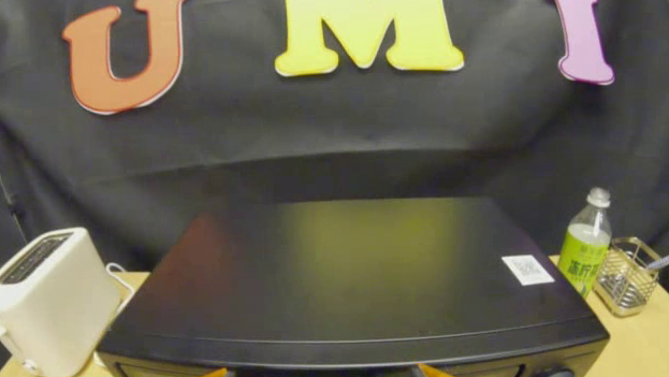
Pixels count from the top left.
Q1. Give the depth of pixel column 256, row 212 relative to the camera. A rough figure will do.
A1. Approximately 34 cm

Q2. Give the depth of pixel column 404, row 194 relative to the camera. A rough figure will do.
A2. Approximately 63 cm

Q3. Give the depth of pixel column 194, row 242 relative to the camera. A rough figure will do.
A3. Approximately 28 cm

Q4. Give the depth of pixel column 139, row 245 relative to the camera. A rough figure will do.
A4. Approximately 63 cm

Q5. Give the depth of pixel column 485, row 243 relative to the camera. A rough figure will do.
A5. Approximately 25 cm

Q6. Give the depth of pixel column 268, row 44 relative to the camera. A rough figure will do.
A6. Approximately 56 cm

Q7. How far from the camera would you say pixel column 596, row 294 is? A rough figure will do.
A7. Approximately 41 cm

